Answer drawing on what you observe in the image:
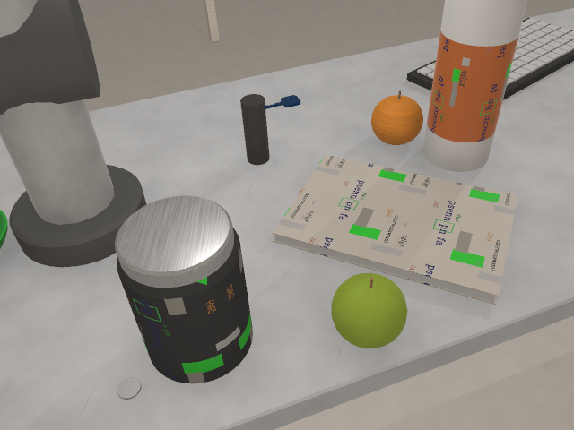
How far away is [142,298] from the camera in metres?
0.349

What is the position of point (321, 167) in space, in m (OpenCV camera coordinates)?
(0.040, -0.054, 0.605)

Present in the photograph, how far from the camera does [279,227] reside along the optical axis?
531 mm

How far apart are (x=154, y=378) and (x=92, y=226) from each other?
172 millimetres

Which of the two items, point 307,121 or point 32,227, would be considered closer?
point 32,227

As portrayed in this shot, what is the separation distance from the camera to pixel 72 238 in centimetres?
49.9

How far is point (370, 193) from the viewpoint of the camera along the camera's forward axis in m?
0.566

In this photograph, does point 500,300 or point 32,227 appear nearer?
point 500,300

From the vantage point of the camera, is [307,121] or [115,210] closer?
[115,210]

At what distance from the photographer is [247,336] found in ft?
1.372

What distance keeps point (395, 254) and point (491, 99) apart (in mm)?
200

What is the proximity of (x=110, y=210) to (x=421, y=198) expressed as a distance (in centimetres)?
32.0

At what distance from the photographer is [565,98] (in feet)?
2.365

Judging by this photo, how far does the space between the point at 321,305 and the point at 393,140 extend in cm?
25.4

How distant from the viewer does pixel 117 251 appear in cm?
35.0

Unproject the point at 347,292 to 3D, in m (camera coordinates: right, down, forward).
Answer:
(0.047, 0.061, 0.412)

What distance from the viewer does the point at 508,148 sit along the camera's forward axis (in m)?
0.638
